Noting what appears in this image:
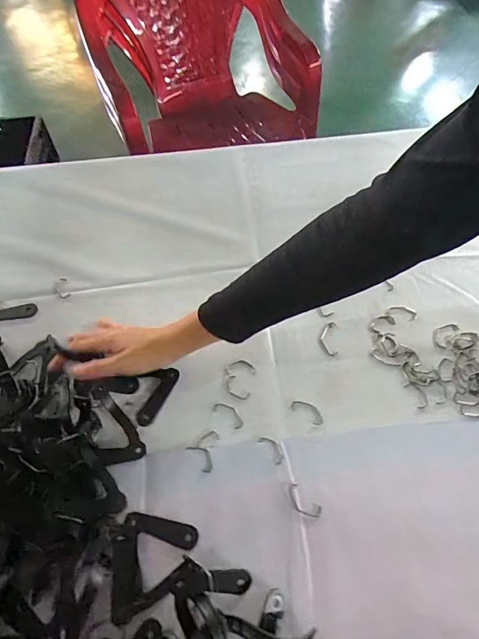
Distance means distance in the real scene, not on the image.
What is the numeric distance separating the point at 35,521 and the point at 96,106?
6.507 feet

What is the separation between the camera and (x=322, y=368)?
1.588 ft

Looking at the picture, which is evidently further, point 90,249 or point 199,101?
point 199,101

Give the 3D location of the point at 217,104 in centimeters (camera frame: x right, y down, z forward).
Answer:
(-5.8, -56.7, 106.2)

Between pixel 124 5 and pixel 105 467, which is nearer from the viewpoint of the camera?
pixel 105 467

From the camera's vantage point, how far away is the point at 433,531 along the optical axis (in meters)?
0.394

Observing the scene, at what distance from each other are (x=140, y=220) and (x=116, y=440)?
0.351 meters

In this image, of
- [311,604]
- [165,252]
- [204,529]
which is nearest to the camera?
[311,604]

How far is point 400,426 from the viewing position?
1.453ft

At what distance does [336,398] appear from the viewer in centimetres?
46.5

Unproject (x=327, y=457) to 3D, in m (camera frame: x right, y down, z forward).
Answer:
(0.093, 0.146, 0.427)

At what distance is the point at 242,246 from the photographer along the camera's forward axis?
0.592 metres

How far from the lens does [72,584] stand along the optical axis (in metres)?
0.364

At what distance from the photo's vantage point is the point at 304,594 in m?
0.360

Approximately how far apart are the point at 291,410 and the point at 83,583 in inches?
10.18

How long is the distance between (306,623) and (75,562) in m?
0.215

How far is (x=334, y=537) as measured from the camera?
0.389 meters

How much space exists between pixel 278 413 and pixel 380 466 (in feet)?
0.393

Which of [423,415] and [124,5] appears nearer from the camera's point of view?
[423,415]

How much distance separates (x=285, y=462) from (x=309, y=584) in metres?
0.109

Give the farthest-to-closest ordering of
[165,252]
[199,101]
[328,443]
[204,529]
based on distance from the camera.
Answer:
[199,101], [165,252], [328,443], [204,529]

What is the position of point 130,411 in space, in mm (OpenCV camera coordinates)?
(-126, 106, 463)

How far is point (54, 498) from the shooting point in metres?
0.401
